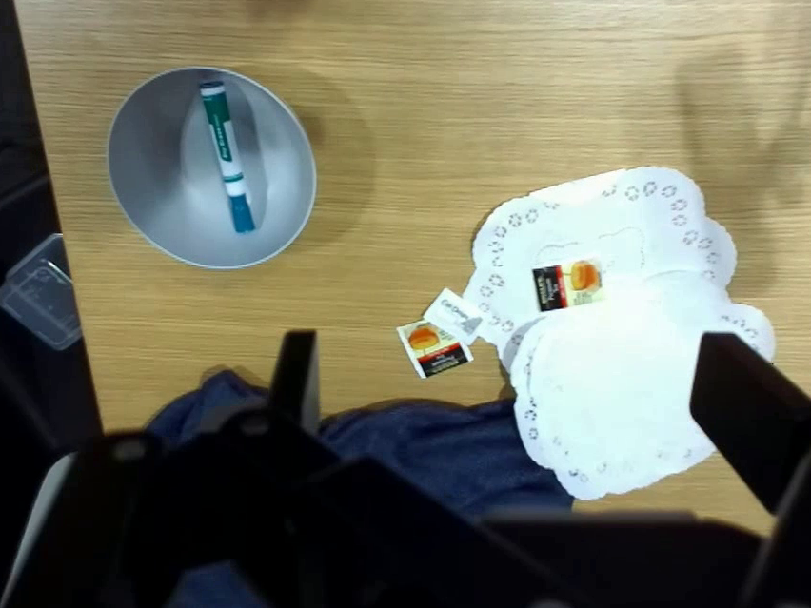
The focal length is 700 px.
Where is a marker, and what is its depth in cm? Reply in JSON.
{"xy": [212, 89], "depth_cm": 57.1}
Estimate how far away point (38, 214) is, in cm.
93.5
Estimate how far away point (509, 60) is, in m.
0.582
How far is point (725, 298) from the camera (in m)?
0.660
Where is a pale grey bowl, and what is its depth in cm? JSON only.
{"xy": [166, 180], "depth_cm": 62.3}
